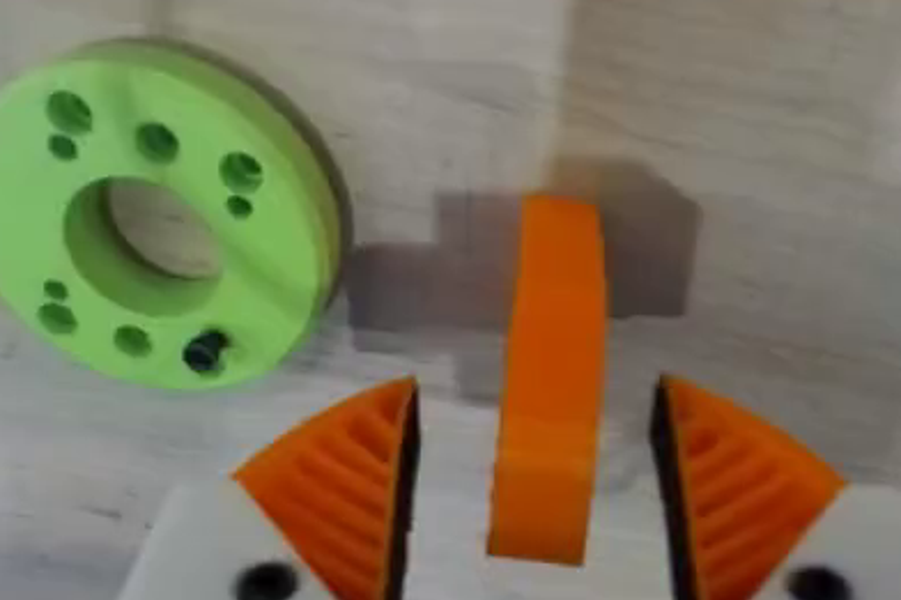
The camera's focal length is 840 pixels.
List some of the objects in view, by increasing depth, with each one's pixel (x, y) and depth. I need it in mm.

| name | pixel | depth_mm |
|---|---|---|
| orange rectangular block | [555, 348] | 167 |
| black screw | [203, 352] | 216 |

